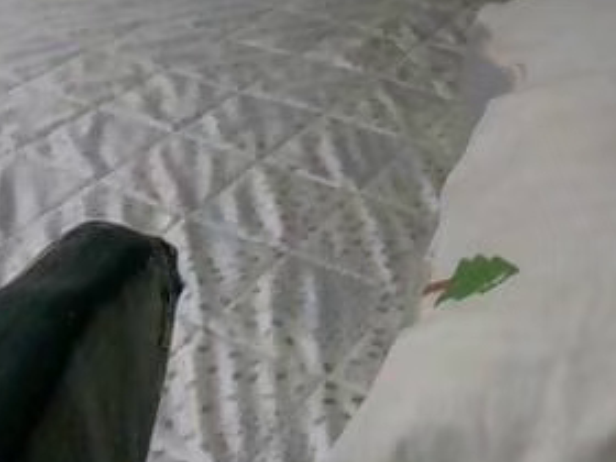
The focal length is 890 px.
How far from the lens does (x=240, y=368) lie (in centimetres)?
57.1

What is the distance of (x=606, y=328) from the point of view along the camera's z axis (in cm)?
40.9

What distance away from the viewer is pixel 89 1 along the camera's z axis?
1004 mm

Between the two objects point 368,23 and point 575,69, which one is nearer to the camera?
point 575,69

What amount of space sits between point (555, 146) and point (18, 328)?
1.548 ft

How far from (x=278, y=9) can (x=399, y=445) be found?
65.1cm

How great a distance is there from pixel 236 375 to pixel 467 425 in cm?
19.3

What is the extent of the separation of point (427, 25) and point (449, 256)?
50.3cm

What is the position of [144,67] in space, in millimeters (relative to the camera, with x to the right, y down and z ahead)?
(-158, -159, 881)

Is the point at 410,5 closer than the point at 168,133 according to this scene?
No

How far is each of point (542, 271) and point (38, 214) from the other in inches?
16.35

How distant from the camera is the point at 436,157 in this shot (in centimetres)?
75.0

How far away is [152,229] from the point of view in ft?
2.24

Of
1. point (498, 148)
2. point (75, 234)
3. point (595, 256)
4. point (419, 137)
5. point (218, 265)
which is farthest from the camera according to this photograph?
point (419, 137)

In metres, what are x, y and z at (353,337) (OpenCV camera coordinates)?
(0.030, 0.069, 0.588)

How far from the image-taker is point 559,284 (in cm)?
43.4

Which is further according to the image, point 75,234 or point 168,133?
point 168,133

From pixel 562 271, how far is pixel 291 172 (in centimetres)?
33.8

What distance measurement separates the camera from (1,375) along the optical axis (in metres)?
0.07

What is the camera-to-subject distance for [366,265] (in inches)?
25.37

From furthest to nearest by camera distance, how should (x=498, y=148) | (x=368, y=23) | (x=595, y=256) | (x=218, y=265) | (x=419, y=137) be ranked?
(x=368, y=23) → (x=419, y=137) → (x=218, y=265) → (x=498, y=148) → (x=595, y=256)

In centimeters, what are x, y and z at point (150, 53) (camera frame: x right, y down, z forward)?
(-15.6, -17.7, 90.5)

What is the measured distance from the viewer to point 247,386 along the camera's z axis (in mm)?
559
